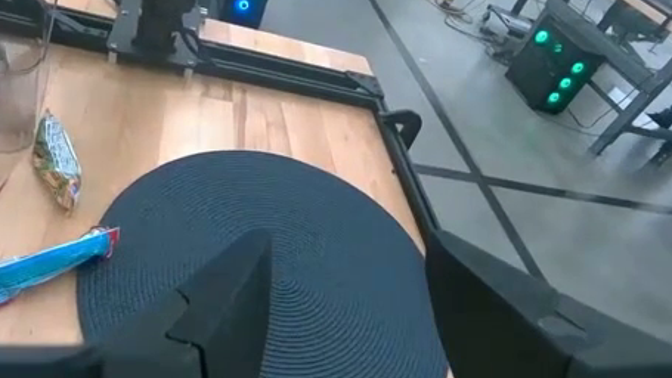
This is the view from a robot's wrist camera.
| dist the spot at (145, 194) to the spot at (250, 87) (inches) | 11.7 |
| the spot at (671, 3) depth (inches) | 124.6 |
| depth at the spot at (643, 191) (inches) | 128.6 |
